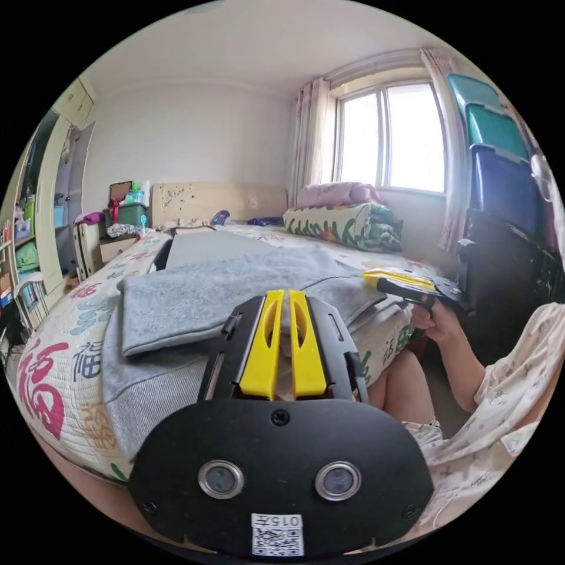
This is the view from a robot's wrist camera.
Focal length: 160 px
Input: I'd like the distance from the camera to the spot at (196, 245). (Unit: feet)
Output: 3.1
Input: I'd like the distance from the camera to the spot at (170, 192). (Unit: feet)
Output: 6.8
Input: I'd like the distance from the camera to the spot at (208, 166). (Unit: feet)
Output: 7.3
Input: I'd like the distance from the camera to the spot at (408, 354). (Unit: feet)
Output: 1.8
